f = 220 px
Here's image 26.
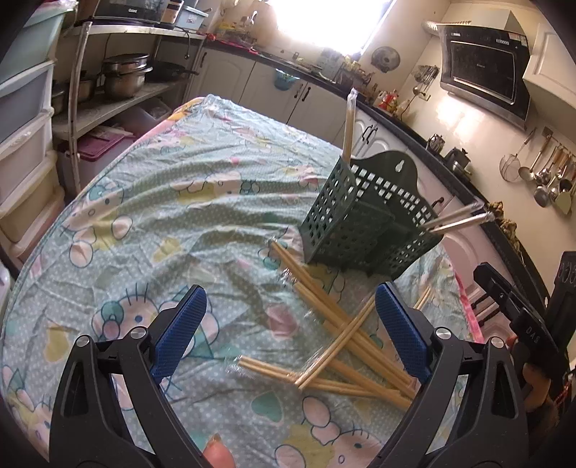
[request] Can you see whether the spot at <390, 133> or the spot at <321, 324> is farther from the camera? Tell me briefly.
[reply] The spot at <390, 133> sits farther back.
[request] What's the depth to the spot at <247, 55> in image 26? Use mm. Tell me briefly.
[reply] Estimated at 1175 mm.
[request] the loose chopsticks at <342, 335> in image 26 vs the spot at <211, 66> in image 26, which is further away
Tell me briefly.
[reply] The spot at <211, 66> in image 26 is farther.
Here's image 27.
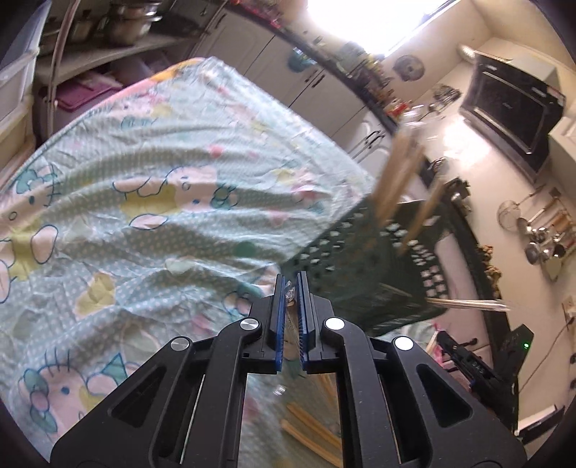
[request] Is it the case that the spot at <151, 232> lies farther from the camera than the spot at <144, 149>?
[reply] No
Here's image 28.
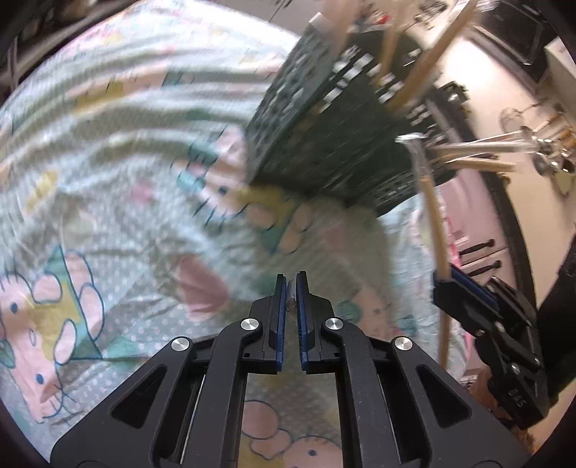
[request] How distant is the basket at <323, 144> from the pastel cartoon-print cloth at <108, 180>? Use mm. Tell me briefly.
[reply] Around 142 mm.
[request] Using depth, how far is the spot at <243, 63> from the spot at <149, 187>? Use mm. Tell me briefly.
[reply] 219 mm or so.
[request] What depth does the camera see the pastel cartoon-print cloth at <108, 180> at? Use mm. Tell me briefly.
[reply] 105 mm from the camera.
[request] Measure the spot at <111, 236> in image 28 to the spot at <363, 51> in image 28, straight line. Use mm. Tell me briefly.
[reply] Straight line: 214 mm.
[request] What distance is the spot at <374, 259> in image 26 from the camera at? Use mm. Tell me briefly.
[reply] 287 mm.
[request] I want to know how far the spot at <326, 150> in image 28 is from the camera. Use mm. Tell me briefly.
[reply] It's roughly 139 mm from the lens.
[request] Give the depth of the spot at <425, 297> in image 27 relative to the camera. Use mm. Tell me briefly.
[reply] The camera is 188 mm from the spot at <425, 297> in image 27.
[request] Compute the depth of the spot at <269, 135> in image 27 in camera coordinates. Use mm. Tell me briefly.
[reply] Approximately 369 mm.
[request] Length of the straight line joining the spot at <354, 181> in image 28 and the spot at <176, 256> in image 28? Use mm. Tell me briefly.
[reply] Close to 150 mm.
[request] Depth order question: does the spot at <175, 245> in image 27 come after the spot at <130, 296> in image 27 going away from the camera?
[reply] Yes
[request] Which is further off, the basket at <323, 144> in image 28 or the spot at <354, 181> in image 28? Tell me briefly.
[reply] The spot at <354, 181> in image 28 is further.
